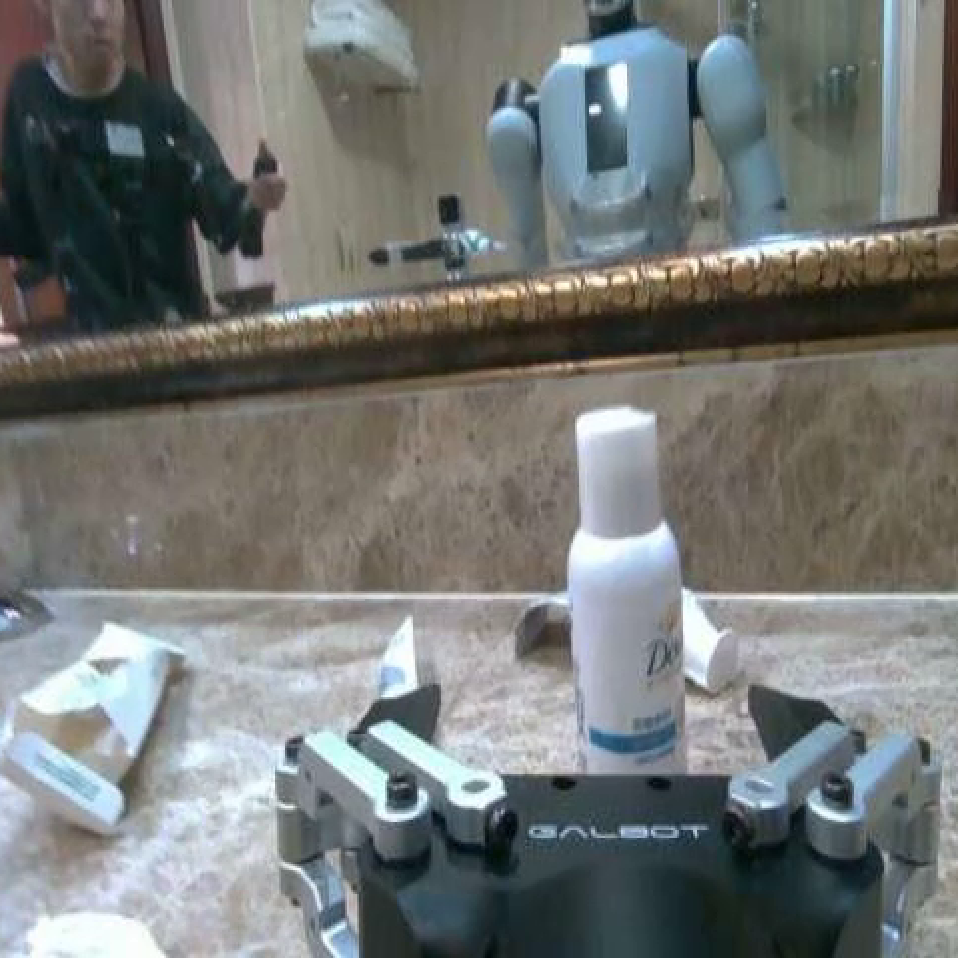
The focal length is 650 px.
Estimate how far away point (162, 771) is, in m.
0.35
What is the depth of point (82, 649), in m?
0.51
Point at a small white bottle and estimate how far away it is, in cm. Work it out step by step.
Location: (625, 563)
Endpoints: (569, 592), (679, 589)
Size in the image = sqrt((679 - 569)^2 + (592 - 589)^2) = 110 px
Real size ≈ 3.6 cm
Depth = focal length * real size / size in the image = 650 * 3.6 / 110 = 21.3 cm
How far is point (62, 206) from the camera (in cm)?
136.9
